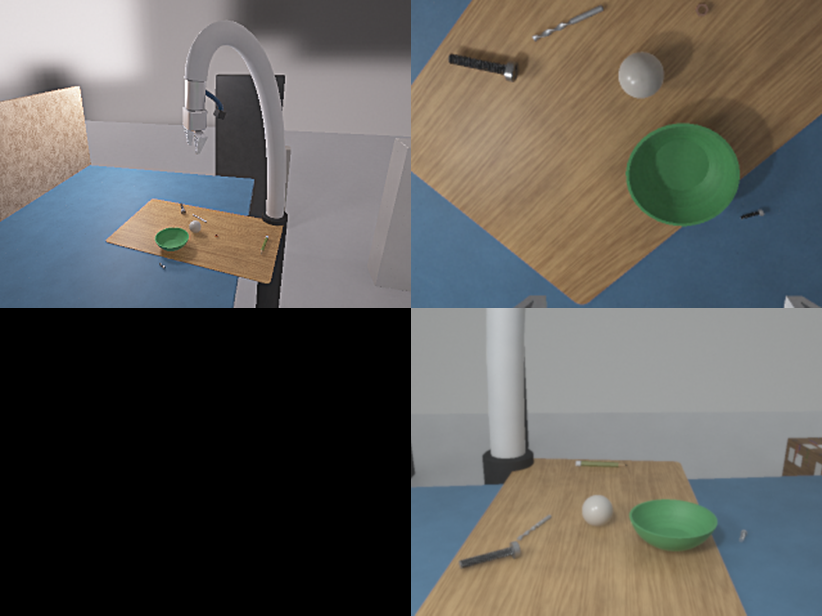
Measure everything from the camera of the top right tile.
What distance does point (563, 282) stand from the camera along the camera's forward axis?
478mm

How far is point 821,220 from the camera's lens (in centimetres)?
41.4

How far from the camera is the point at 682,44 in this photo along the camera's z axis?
0.366 metres

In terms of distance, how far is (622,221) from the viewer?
43.9 cm

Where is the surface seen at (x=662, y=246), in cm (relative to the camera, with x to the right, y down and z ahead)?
(5.1, 10.1, 44.7)

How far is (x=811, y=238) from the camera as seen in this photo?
422 millimetres

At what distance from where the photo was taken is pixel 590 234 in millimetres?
450

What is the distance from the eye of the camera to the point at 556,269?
1.550 ft

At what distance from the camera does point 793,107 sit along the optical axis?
1.225 feet

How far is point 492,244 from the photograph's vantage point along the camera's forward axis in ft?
1.554

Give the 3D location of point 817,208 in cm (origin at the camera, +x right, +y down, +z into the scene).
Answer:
(20.3, 5.5, 40.9)
